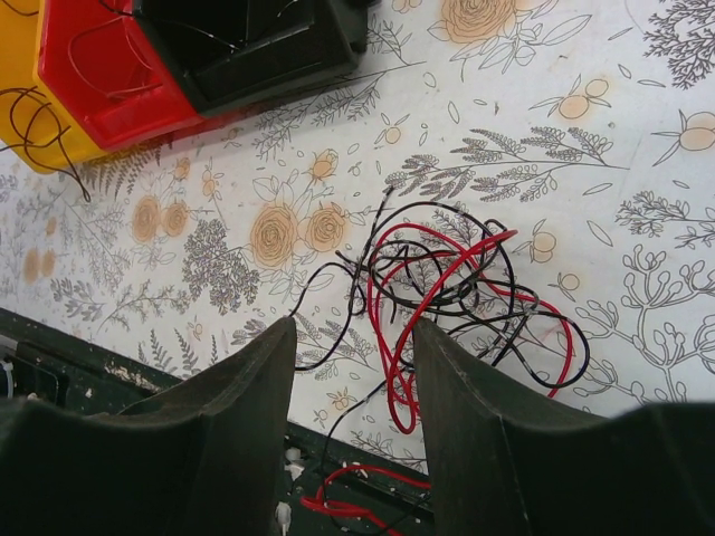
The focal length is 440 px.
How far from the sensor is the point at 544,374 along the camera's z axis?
0.184 m

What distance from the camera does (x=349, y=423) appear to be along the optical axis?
234mm

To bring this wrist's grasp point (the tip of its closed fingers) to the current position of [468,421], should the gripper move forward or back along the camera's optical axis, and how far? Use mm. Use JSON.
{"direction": "back", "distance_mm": 75}

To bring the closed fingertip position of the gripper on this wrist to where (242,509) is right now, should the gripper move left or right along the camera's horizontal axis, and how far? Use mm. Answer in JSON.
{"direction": "left", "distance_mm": 20}

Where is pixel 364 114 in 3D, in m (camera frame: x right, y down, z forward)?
(0.004, -0.090, 0.249)

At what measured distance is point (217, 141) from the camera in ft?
1.045

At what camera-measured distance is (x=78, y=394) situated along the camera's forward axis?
1.313 ft

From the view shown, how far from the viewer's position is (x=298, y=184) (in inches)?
10.65

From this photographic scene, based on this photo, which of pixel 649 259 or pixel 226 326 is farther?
pixel 226 326

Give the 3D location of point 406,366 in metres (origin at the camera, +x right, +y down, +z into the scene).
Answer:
(0.024, 0.047, 0.218)

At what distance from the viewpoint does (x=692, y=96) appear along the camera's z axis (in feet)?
0.544

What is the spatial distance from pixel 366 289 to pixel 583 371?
0.360ft

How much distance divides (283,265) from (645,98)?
7.84 inches

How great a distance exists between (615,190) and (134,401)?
363mm

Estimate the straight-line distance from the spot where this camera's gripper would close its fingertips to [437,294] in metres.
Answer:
0.073

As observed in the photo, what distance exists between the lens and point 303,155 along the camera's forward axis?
0.890 feet

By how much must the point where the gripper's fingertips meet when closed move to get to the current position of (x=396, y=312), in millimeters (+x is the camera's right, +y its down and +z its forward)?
(21, 1, 76)

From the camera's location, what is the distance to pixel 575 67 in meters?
0.190

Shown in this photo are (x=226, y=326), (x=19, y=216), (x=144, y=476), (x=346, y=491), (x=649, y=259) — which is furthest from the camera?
(x=19, y=216)

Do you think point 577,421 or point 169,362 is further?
point 169,362

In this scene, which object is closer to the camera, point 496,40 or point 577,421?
point 577,421

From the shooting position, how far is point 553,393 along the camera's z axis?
18.2 centimetres

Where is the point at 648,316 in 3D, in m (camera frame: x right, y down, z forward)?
(0.111, 0.017, 0.166)

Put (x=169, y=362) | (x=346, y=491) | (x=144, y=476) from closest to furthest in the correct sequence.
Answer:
(x=144, y=476), (x=346, y=491), (x=169, y=362)

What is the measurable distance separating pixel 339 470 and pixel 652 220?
19.3 centimetres

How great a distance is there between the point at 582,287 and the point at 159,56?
0.263 m

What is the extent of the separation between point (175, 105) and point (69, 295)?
0.244m
